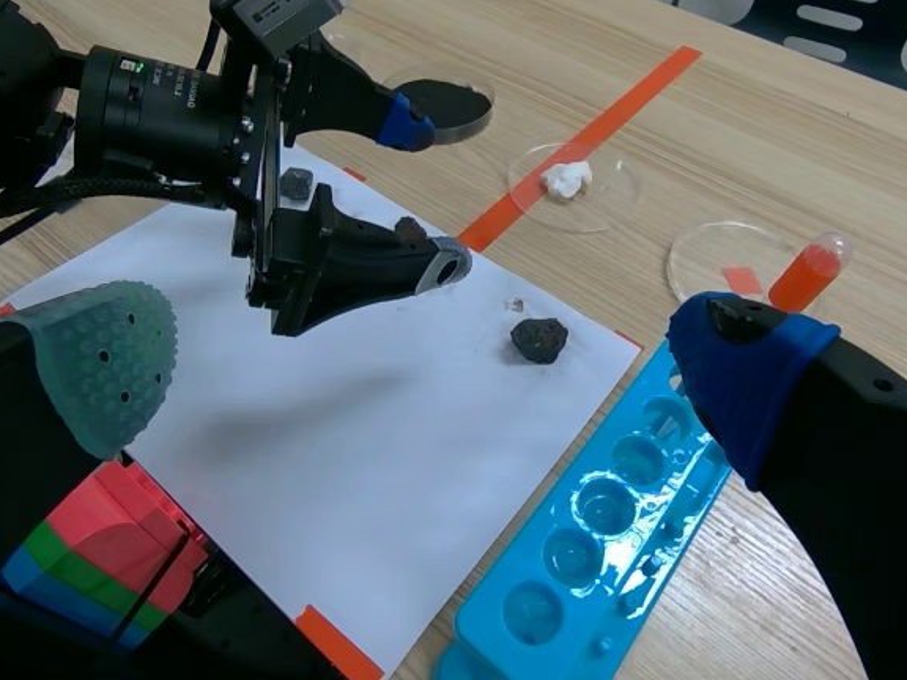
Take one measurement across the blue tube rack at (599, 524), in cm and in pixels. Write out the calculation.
Physical size ≈ 6.1 cm
Edge pixels: (540, 504), (658, 594)
Size in the image = √((658 - 540)² + (594 - 504)²) = 148 px
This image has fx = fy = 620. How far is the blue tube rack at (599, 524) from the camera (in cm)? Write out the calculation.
Depth = focal length × physical size / size in the image = 620 × 6.1 / 148 = 25.6 cm
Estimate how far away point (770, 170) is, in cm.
45.2
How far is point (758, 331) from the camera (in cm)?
9.1
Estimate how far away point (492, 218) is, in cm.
40.9
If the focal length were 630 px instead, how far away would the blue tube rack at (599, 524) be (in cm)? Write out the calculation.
Depth = focal length × physical size / size in the image = 630 × 6.1 / 148 = 26.0 cm
